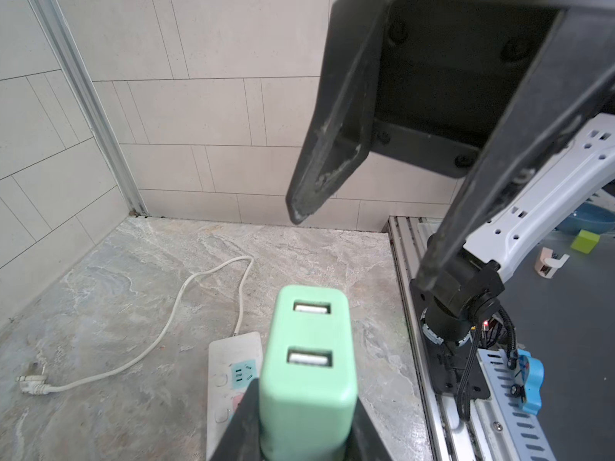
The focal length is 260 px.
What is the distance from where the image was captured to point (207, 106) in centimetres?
57.8

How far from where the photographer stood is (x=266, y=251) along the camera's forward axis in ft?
1.902

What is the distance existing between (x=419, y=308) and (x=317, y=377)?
1.430ft

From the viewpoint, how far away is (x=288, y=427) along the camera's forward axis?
0.065 metres

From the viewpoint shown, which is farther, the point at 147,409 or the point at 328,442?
the point at 147,409

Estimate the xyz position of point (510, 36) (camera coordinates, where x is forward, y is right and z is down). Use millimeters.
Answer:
(91, 67, -60)

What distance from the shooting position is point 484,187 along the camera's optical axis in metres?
0.081

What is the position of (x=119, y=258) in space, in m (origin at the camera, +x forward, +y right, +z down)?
(0.559, -0.421, 0.060)

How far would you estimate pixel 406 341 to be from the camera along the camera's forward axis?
41.4cm

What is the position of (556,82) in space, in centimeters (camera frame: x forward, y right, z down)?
(7.5, 6.8, -3.8)

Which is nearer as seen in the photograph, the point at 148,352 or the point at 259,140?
the point at 148,352

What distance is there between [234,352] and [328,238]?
330 mm

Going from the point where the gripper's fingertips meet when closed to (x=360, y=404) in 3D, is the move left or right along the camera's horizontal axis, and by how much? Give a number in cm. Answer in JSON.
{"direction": "right", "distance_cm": 2.0}

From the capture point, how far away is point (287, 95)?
1.813 ft

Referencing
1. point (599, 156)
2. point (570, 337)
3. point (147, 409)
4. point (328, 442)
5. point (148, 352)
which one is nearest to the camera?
point (328, 442)

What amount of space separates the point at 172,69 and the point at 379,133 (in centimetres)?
58.5

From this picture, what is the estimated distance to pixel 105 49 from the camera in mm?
533

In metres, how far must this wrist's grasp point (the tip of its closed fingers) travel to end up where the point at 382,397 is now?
0.321

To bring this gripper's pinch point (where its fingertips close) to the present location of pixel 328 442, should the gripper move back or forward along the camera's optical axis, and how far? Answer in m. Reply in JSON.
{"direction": "back", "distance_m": 0.026}

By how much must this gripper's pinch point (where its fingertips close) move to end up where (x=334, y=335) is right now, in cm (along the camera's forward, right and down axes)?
(-1.8, 1.1, -2.5)

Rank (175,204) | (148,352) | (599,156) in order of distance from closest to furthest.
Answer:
1. (599,156)
2. (148,352)
3. (175,204)

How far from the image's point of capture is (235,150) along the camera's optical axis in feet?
2.061

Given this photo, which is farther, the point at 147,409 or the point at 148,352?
the point at 148,352

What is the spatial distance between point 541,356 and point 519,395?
0.331ft

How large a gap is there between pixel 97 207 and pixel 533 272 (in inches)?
38.66

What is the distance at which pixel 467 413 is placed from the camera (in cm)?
32.6

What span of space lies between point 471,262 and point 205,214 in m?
0.654
